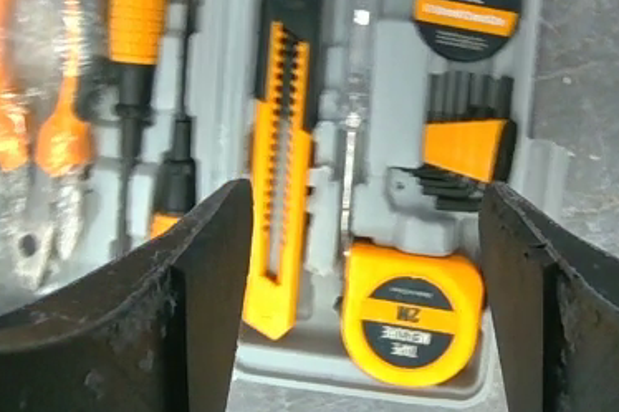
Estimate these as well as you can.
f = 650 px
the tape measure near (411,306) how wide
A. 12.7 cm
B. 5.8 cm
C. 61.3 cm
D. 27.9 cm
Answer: B
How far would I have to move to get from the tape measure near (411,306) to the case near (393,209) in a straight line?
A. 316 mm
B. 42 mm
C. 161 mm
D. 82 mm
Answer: B
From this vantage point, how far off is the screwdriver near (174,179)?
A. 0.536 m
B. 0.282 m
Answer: B
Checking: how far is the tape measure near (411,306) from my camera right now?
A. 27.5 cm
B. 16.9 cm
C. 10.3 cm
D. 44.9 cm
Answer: A
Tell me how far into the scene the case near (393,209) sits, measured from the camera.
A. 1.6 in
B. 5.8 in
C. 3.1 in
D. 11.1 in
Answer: D
